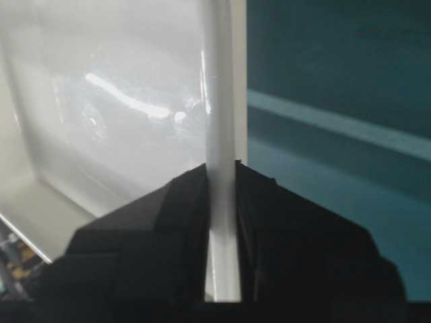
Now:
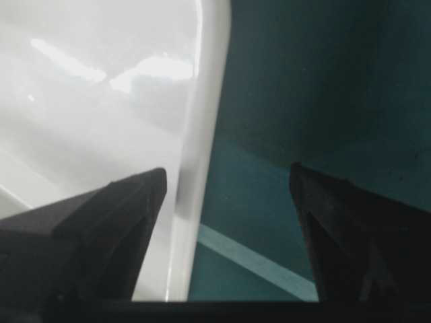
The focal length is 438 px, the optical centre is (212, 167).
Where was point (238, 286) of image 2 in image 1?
[402, 173]
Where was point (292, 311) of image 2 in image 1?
on the gripper
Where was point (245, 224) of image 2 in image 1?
[404, 114]
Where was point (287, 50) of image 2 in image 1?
out of view
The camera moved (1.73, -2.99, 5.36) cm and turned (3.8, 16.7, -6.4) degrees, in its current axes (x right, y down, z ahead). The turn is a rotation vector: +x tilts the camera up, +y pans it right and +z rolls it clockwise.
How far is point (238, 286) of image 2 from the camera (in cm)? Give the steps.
In image 1: (402, 173)
Lens distortion: small
Without the rotation = (402, 173) rotated by (-3.8, -16.7, 6.4) degrees = (261, 214)
Shift in y = 214 - 286 = -72 px
Pixels from centre = 214 - 167 = 47 px
Depth = (focal length * move down - pixels from centre * move ahead) / shift = (438 * (-2.99) - 47 * 5.36) / (-72) = (-1309.62 - 251.92) / (-72) = -1561.54 / (-72) = 21.7 cm
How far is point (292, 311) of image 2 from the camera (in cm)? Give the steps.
In image 1: it moves with the camera, so can't triangulate
Depth: about 7.0 cm
